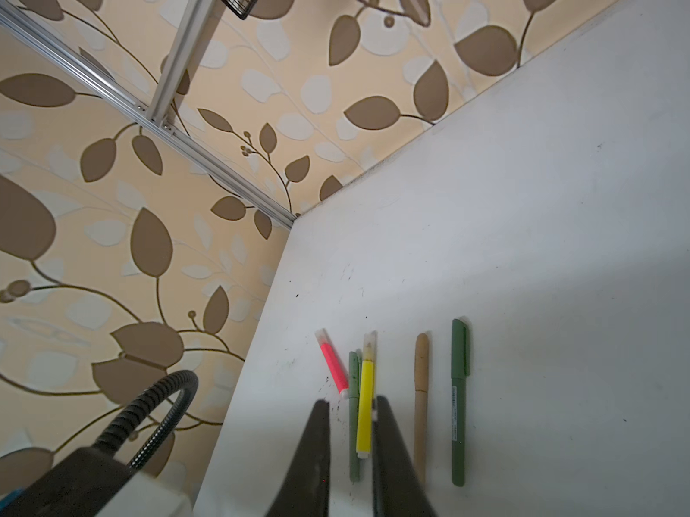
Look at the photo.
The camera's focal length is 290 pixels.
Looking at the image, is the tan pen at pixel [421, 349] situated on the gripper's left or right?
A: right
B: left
A
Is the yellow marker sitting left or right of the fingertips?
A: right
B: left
A
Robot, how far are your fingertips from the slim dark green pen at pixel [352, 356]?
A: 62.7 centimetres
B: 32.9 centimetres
B
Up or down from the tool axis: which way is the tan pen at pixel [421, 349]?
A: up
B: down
B
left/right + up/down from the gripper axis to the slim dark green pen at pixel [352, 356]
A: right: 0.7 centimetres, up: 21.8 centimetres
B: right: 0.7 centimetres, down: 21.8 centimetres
B
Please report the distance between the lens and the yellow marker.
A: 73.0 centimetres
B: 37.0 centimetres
B
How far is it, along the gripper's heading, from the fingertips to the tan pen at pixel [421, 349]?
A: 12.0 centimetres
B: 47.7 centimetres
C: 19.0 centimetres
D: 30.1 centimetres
C
